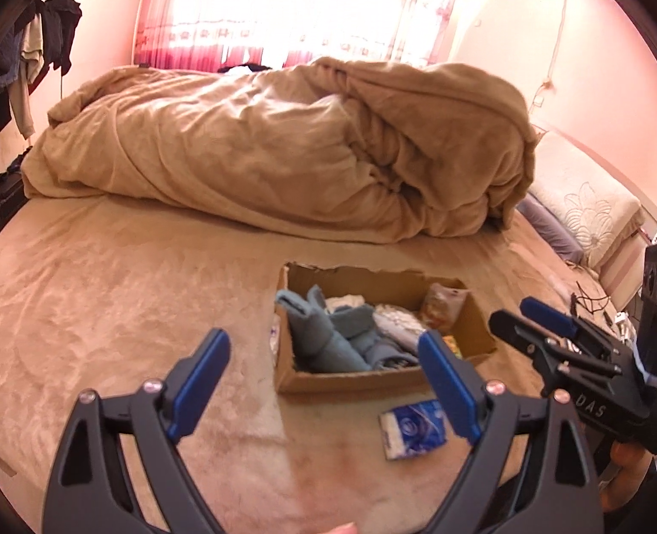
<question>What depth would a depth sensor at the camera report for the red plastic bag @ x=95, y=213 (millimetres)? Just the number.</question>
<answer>Red plastic bag not visible.</answer>
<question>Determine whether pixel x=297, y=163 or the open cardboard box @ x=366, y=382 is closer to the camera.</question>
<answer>open cardboard box @ x=366, y=382</answer>
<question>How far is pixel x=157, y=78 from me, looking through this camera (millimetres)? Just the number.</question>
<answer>459</answer>
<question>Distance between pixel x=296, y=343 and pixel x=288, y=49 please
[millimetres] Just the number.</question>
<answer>2639</answer>
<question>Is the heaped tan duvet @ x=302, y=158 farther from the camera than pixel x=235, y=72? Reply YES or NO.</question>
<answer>NO.</answer>
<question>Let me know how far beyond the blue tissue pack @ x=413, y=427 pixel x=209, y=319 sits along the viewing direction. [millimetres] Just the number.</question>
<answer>49</answer>
